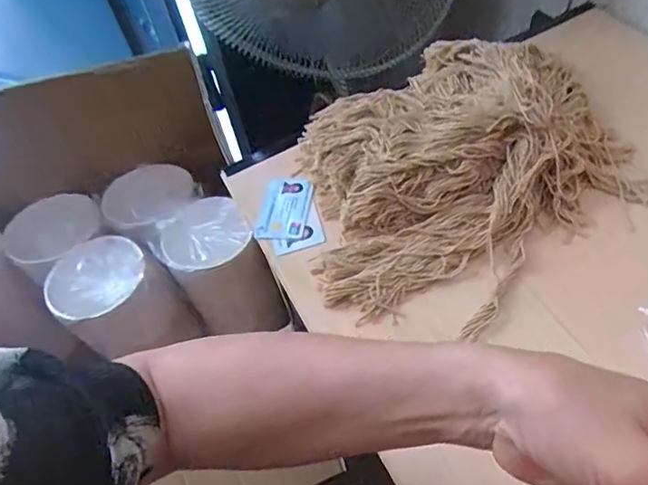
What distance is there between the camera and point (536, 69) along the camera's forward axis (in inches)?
22.72

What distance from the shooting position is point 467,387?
24.2 centimetres

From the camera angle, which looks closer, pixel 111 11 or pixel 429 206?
pixel 429 206

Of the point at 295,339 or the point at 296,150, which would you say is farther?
the point at 296,150

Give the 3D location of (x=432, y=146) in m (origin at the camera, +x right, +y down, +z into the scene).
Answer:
(0.114, -0.101, 0.539)

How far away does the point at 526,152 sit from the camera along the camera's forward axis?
0.524 meters

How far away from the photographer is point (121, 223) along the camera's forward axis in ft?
3.389

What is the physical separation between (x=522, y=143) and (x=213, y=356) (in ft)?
1.255

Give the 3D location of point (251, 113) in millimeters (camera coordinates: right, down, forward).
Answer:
(-150, -274, 1135)

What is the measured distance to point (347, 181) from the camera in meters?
0.565

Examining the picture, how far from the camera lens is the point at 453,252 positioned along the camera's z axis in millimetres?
505

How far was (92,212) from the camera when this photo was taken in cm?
105.6

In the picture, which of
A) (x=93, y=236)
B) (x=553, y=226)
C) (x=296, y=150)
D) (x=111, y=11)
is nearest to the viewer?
(x=553, y=226)

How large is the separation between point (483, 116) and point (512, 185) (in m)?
0.081

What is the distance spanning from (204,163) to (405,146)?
72.3cm

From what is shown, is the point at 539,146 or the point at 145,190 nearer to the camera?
the point at 539,146

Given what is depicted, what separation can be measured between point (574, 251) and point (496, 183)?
0.104 metres

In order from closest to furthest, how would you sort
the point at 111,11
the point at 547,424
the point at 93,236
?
1. the point at 547,424
2. the point at 93,236
3. the point at 111,11

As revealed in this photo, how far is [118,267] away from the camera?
3.126 feet

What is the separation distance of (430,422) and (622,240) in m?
0.359

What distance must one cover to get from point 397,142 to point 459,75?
0.161m

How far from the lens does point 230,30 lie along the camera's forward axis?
2.889 ft

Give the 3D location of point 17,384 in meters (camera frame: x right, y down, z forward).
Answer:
(-0.164, 0.077, 0.303)
